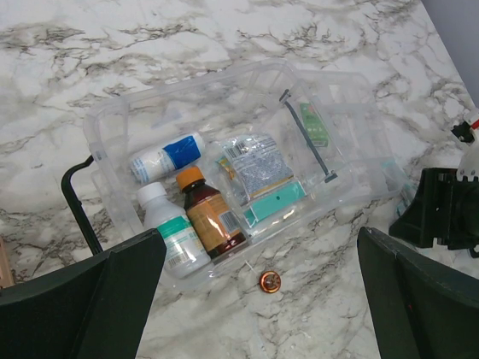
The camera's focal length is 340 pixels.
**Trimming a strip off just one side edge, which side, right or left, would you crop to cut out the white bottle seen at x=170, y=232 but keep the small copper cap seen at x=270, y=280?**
Left.

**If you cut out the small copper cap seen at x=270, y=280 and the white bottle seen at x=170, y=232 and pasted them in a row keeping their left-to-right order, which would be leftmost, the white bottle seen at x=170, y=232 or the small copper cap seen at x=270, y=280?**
The white bottle.

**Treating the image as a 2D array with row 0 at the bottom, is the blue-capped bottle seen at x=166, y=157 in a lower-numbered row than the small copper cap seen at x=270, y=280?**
No.

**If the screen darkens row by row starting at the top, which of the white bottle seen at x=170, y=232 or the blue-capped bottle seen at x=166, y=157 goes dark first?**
The blue-capped bottle.

